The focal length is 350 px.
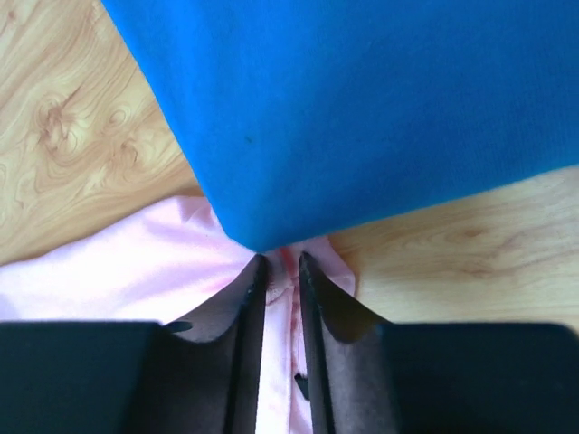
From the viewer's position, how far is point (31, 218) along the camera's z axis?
25.0 centimetres

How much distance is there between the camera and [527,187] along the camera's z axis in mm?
106

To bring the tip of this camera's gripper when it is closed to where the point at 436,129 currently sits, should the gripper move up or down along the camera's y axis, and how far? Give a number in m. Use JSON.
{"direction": "up", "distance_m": 0.044}

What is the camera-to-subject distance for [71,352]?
3.3 centimetres

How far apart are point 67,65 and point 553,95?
0.20 m

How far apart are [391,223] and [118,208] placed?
0.496 ft

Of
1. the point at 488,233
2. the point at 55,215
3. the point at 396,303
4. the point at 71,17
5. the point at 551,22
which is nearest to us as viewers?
the point at 551,22

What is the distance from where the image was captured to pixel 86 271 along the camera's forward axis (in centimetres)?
22.8

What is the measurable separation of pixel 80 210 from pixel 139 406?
8.50 inches

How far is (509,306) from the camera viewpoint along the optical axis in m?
0.12

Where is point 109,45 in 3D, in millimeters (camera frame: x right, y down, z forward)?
(-81, -78, 158)

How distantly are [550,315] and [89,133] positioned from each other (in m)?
0.22

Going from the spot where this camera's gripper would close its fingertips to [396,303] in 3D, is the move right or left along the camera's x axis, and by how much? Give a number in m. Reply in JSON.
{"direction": "right", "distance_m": 0.046}

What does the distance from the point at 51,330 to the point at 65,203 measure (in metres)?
0.22

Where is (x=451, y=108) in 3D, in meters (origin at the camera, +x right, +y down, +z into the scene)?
(0.044, -0.029, 0.093)

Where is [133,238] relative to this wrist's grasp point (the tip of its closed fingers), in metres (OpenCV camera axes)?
(-0.083, -0.008, 0.043)

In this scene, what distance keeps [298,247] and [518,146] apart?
0.08m

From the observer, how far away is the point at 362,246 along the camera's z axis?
13.8 cm

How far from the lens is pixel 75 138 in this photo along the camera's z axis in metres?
0.19

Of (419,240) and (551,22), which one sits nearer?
(551,22)

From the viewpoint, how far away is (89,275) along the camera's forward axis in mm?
229

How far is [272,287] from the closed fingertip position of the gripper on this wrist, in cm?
1.4

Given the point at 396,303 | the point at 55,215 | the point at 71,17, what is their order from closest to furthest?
the point at 396,303 < the point at 71,17 < the point at 55,215

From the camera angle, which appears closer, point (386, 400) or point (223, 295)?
point (386, 400)

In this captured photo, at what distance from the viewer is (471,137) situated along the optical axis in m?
0.09

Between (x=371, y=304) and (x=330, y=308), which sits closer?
(x=330, y=308)

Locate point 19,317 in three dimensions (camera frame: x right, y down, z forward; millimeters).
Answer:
(-236, 91, 306)
